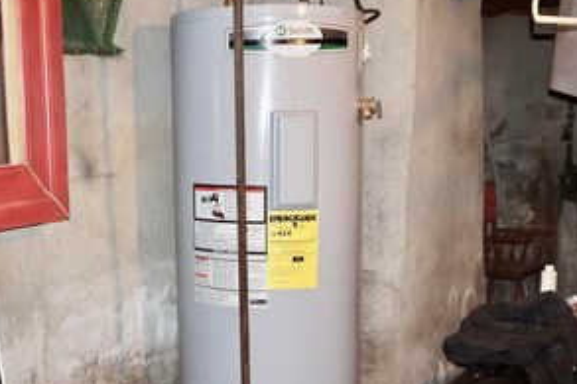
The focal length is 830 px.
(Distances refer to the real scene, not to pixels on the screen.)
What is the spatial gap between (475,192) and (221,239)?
52.4 inches

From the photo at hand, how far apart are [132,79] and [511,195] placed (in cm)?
391

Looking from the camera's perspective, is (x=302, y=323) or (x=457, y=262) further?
(x=457, y=262)

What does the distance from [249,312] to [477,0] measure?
1633 mm

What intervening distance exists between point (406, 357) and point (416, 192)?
579 millimetres

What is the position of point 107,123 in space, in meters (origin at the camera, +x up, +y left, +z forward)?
(0.21, 0.54, 2.47)

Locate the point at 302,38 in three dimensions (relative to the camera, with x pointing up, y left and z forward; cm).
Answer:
(43, -3, 240)

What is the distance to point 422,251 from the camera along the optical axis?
2964 mm

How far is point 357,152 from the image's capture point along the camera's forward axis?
8.53 feet

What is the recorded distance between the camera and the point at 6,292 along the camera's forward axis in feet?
7.02

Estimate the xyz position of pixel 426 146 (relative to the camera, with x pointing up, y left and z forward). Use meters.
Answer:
(0.15, -0.47, 2.95)

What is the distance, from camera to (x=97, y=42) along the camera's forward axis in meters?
2.36

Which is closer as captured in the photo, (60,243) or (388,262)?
(60,243)

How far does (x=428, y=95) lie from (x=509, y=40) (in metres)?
3.11

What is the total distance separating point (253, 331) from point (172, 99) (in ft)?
2.55

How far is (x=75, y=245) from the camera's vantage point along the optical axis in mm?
2368

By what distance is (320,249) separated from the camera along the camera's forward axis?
2.48 metres

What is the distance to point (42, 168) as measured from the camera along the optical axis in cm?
211

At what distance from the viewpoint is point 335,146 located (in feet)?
8.21

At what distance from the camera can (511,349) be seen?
286 centimetres

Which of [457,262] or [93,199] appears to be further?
[457,262]
